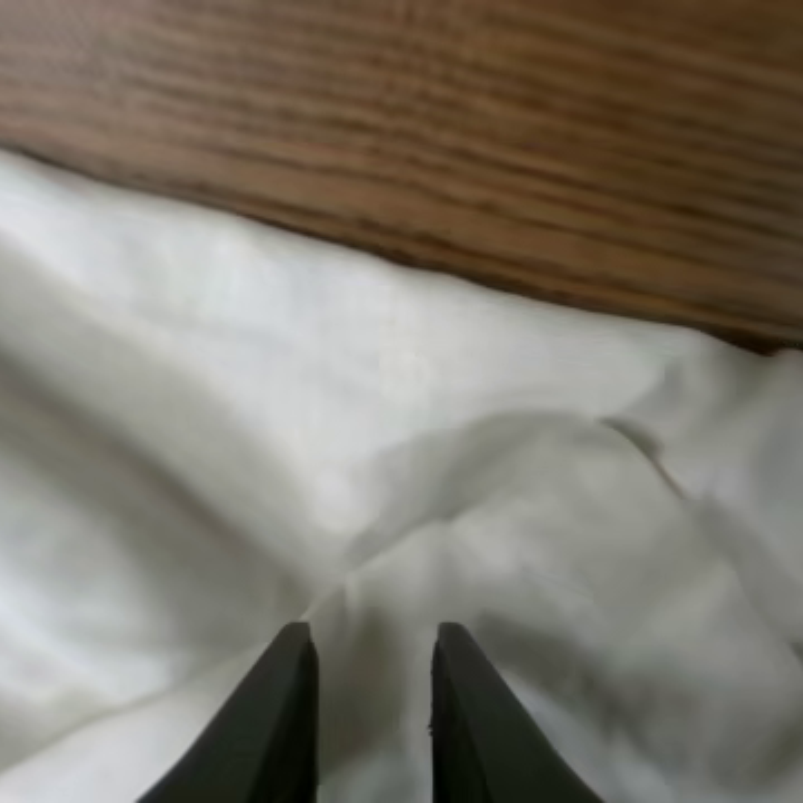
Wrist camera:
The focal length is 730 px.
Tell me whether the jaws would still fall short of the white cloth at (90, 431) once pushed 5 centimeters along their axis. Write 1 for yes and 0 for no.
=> 0
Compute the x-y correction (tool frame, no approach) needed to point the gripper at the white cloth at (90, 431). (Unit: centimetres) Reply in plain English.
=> Shift it 4.3 centimeters to the left and 2.0 centimeters up.
